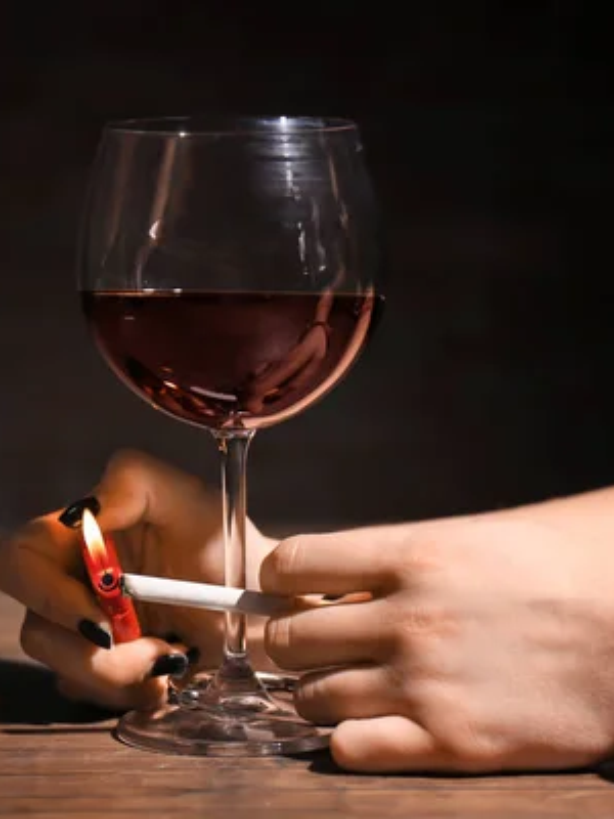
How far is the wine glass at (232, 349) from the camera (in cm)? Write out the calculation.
Edge pixels: (228, 119), (228, 754)
Real size ≈ 20.9 cm
Apparent size = 754 - 119 = 635 px
Focal length ≈ 2810 px
Distance from the camera = focal length · real size / apparent size = 2810 · 20.9 / 635 = 92.5 cm
